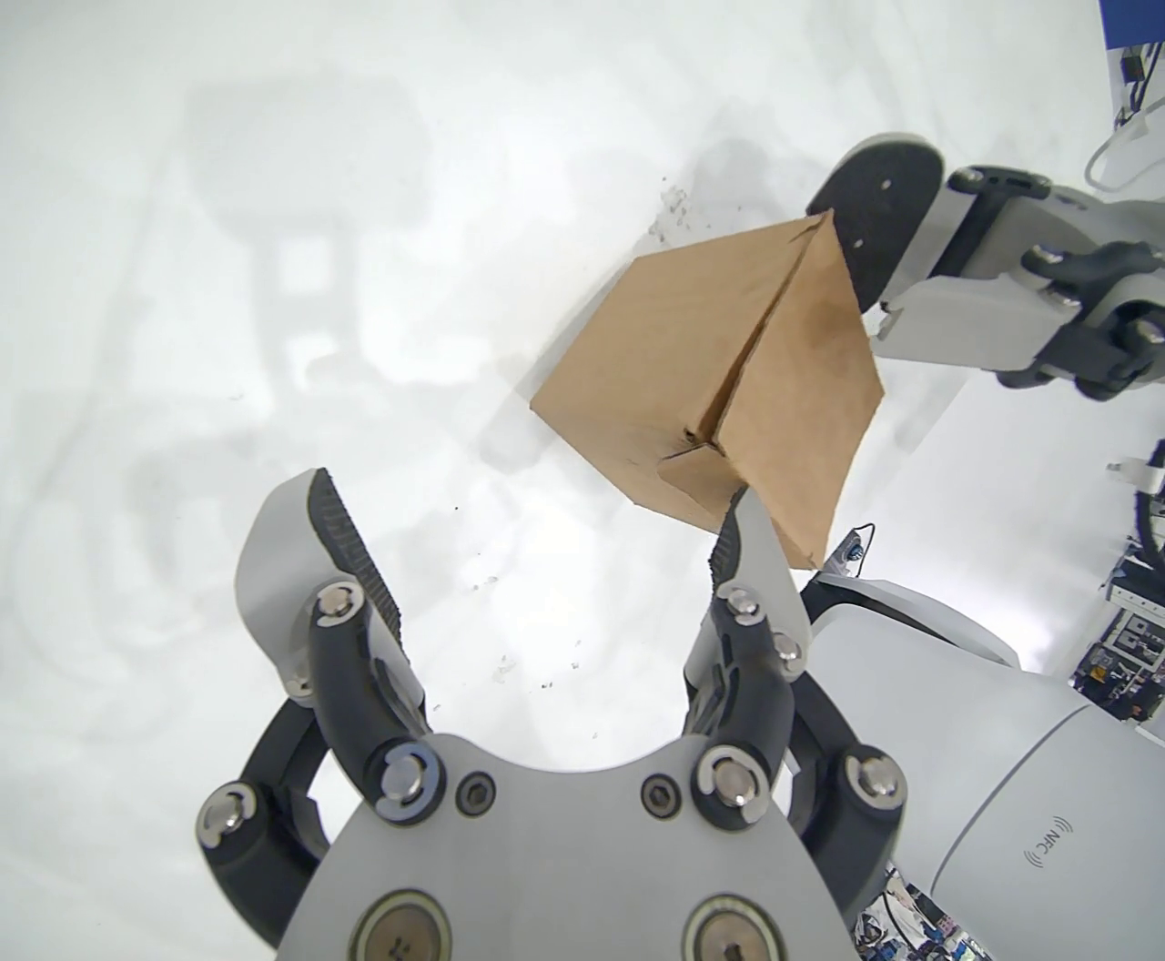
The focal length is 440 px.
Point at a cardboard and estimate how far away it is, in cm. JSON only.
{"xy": [722, 369], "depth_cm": 11.5}
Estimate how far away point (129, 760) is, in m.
0.18
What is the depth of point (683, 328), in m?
0.14
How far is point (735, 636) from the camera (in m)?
0.08
